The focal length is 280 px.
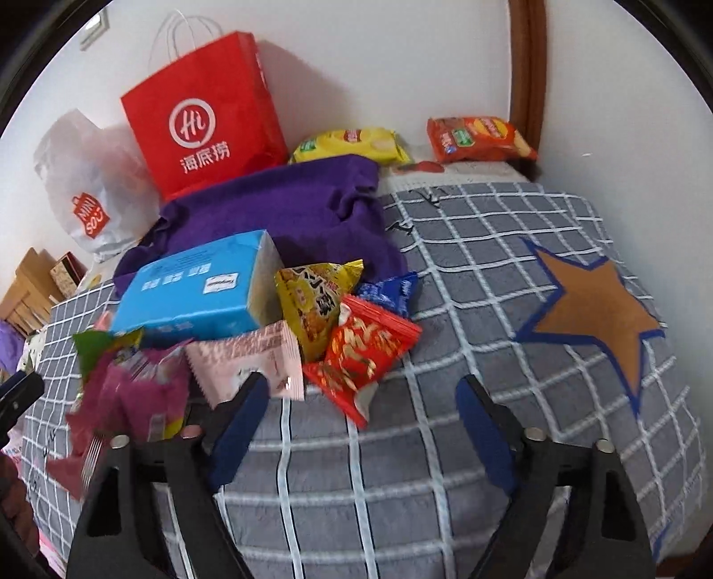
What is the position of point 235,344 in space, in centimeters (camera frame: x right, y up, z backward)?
(-8.3, -2.7, -16.4)

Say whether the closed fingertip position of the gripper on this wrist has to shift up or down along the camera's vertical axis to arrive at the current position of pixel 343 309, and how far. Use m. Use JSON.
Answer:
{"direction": "up", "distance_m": 0.032}

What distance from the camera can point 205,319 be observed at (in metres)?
0.16

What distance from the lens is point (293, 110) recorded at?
390mm

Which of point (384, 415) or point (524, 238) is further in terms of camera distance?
point (524, 238)

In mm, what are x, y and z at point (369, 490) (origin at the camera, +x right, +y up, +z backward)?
(4, -102, -124)

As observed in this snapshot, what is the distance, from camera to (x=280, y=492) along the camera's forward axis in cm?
12.4

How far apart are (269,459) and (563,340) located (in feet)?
0.71

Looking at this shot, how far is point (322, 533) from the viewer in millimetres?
109

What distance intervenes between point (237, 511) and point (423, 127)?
59.2 cm

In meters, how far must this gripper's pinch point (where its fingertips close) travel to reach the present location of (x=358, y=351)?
0.03

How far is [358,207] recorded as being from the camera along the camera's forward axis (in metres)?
0.24

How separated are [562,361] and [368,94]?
0.49m

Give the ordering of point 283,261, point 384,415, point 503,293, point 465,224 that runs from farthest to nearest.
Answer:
point 465,224 → point 283,261 → point 503,293 → point 384,415

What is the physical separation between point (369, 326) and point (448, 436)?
3.21 inches

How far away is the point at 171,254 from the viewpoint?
12.43 inches

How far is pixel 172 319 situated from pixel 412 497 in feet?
0.62

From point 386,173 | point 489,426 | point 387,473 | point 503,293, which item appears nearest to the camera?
point 489,426

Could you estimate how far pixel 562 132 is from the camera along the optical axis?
32.3 centimetres

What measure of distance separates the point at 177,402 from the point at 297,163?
1.140ft

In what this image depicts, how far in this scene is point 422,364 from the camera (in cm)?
17.4

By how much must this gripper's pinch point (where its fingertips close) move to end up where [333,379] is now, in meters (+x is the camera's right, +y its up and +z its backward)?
(-0.018, -0.009, -0.028)

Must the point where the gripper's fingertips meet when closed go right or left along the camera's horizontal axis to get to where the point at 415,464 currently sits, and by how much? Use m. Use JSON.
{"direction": "right", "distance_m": 0.028}

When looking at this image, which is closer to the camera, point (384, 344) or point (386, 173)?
point (384, 344)

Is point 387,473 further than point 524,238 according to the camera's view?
No

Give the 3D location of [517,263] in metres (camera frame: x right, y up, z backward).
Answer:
(0.141, 0.035, -0.219)

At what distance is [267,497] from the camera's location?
0.12 m
